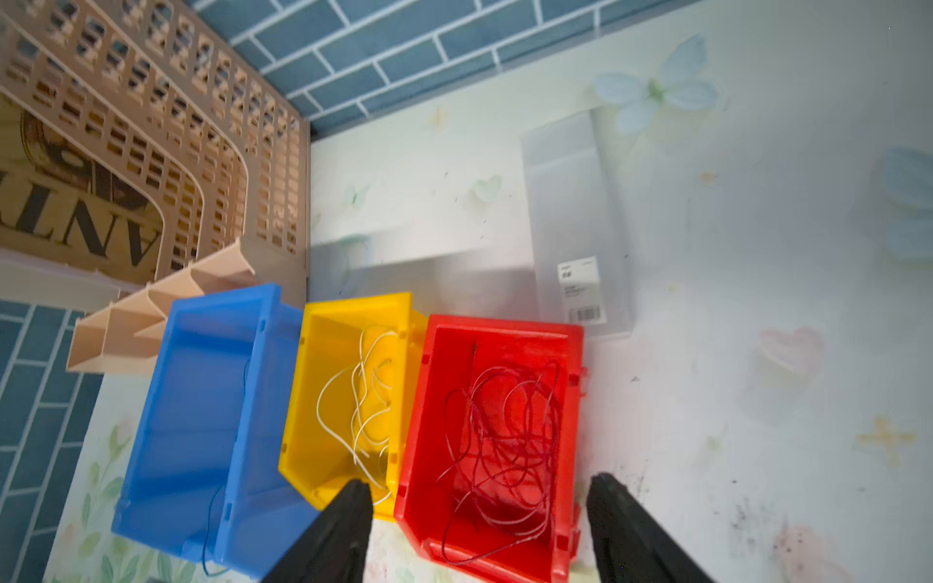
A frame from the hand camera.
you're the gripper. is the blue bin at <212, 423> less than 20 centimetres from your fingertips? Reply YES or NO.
NO

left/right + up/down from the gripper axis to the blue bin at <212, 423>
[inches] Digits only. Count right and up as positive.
-11.4, -7.3

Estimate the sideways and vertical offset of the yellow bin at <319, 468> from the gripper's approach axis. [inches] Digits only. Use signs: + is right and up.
-5.8, -7.2

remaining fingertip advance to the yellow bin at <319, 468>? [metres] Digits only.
0.149

